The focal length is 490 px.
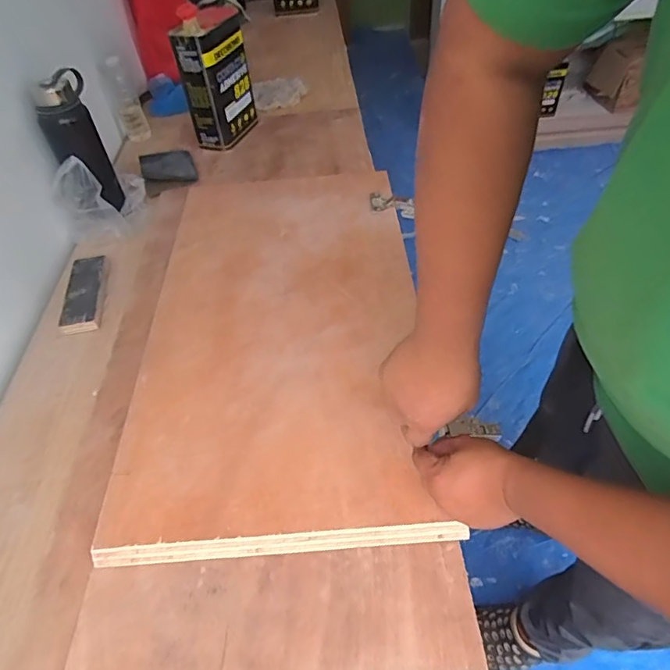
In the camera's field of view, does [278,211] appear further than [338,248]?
Yes

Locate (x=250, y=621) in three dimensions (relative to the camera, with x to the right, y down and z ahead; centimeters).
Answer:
(-8.4, 28.4, 48.7)

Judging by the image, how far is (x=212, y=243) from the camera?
2.858 ft

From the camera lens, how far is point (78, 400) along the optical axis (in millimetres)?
707

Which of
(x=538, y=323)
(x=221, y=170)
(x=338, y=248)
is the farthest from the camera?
(x=538, y=323)

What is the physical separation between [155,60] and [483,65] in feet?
4.593

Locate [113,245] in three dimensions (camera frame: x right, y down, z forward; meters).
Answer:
(-0.419, -0.169, 0.929)

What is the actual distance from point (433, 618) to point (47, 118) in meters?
0.933

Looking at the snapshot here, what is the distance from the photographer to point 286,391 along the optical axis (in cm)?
65.3

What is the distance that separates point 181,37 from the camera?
0.978m

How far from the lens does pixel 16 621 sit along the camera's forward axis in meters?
0.507

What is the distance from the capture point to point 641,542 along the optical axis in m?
0.339

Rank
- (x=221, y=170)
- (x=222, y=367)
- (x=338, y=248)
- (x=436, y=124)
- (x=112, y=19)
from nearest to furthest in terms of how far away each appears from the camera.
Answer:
(x=436, y=124) → (x=222, y=367) → (x=338, y=248) → (x=221, y=170) → (x=112, y=19)

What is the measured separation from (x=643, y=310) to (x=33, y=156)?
0.983 m

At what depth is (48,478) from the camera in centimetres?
62.6

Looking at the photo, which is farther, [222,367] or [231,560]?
[222,367]

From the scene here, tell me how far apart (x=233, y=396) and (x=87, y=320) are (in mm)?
309

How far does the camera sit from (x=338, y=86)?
136.0 centimetres

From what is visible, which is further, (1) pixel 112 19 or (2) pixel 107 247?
(1) pixel 112 19

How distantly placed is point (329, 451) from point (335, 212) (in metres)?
0.495

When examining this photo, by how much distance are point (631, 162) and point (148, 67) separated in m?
1.500

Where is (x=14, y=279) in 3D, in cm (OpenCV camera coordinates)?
(-61.3, -10.5, 93.9)

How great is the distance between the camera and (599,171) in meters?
2.064
